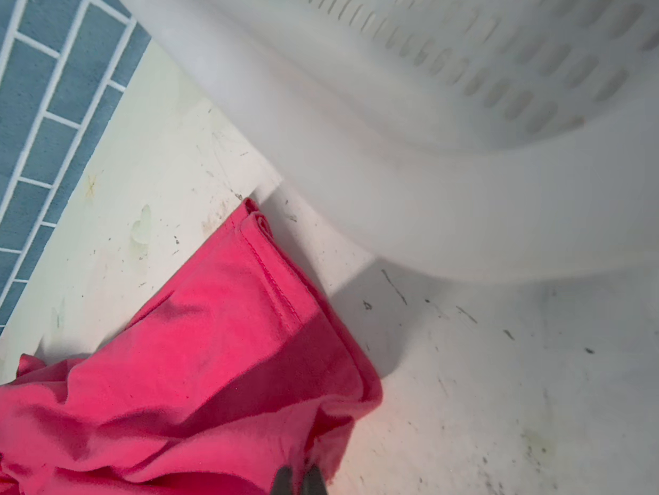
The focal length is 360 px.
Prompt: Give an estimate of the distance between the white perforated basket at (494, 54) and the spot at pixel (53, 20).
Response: ~38.0 cm

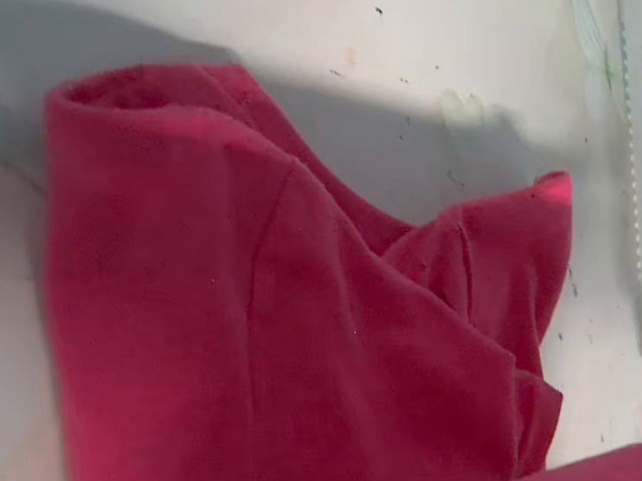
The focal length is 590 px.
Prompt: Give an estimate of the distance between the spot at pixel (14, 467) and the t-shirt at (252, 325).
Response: ~5.7 cm

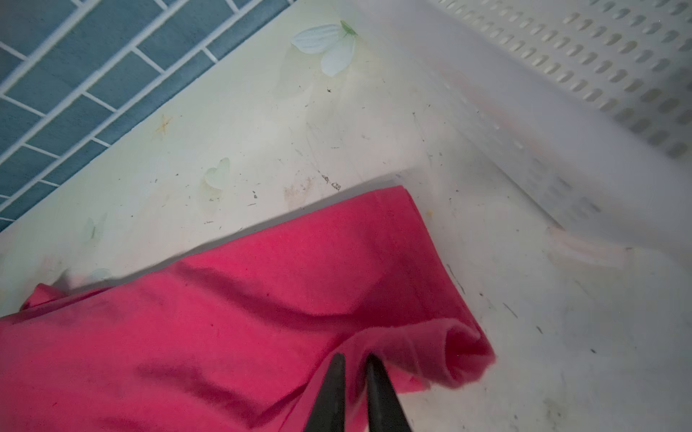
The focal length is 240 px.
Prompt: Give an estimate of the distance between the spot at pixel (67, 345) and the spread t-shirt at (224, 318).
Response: ~17.8 cm

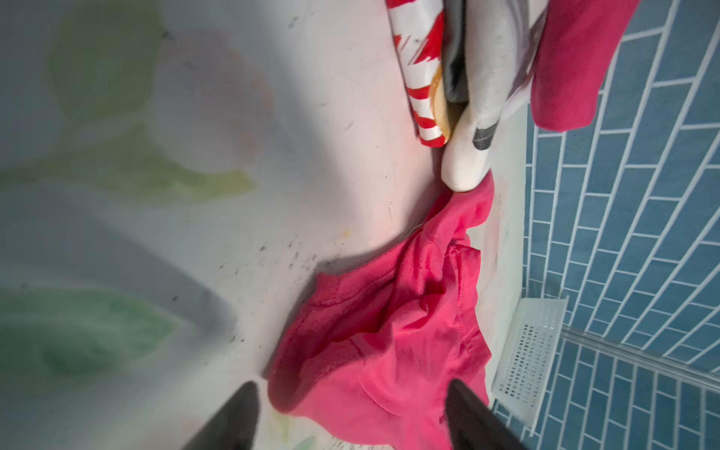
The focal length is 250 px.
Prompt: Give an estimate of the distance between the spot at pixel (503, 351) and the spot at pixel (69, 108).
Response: ~87.8 cm

